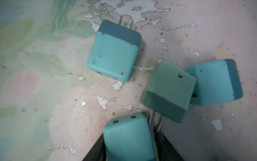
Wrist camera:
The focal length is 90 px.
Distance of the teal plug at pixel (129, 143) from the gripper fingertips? I estimate 18 mm.
